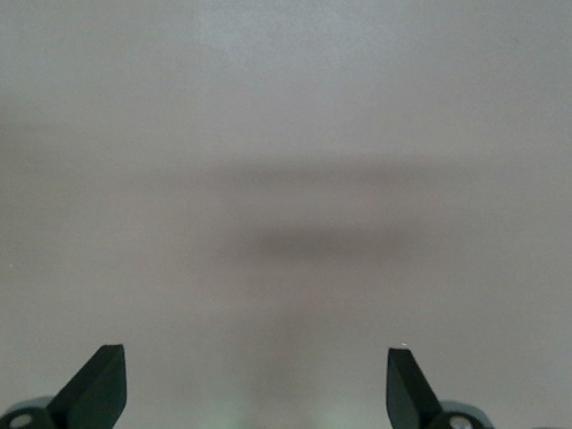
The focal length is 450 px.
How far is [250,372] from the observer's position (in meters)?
0.654

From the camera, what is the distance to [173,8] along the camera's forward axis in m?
0.513

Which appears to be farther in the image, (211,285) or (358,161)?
(211,285)

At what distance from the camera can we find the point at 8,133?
0.568 m

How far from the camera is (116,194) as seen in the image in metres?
0.584

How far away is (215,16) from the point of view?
0.513m

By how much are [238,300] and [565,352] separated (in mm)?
460

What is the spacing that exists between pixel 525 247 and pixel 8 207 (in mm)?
688

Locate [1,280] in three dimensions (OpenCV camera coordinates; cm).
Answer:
(-40.1, 9.2, 63.1)

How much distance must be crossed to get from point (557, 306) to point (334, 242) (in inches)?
12.46

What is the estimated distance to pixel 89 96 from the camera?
1.798 ft

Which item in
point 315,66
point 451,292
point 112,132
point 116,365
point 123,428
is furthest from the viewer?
point 123,428

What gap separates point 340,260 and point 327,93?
218 millimetres

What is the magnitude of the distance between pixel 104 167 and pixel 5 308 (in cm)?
26.9

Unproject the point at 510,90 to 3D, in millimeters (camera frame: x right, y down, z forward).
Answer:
(268, -149, 521)

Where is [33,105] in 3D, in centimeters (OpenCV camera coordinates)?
(-31.8, -13.8, 55.5)

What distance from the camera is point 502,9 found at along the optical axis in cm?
49.5

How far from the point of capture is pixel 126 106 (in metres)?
0.549

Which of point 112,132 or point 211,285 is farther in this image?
point 211,285

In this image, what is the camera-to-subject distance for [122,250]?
1.994 ft

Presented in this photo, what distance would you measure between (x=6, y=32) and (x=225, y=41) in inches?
10.59

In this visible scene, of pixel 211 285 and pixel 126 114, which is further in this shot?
pixel 211 285

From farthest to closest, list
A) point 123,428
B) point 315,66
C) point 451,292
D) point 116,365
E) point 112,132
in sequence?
1. point 123,428
2. point 451,292
3. point 112,132
4. point 315,66
5. point 116,365
